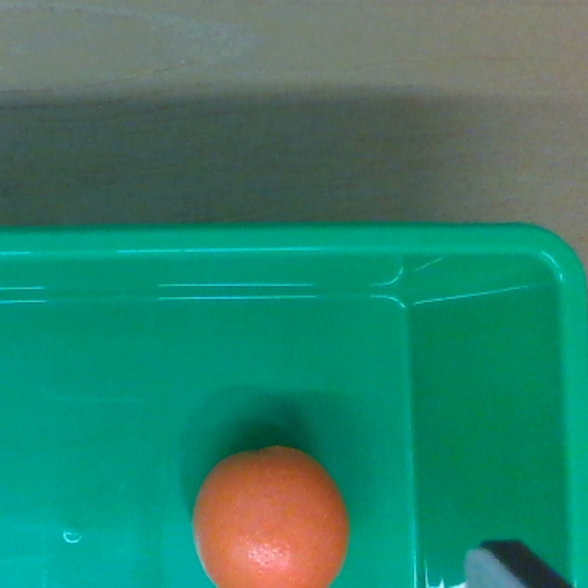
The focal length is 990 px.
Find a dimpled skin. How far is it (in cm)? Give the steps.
Position in the image: (272, 518)
Opposite edges: (194, 517), (346, 517)
Apparent span = 346 - 194 = 152 px
Real span ≈ 6.9 cm
Depth = focal length · real span / apparent span = 990 · 6.9 / 152 = 44.9 cm
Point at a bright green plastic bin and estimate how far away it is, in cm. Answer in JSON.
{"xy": [109, 250], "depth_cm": 37.3}
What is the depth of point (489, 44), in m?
0.519
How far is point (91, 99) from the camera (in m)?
0.507
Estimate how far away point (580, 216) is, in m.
0.518
